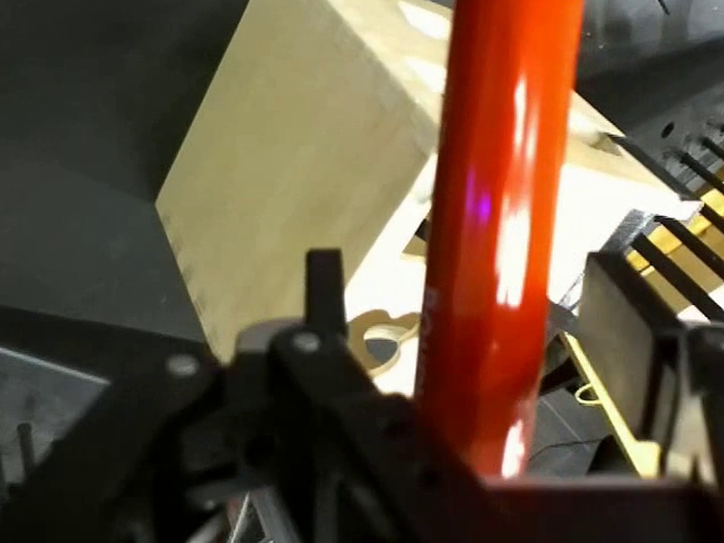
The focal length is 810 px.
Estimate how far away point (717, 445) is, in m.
0.093
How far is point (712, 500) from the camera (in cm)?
8.6
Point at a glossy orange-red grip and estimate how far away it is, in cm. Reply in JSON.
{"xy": [516, 33], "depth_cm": 11.5}
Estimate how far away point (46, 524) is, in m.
0.086
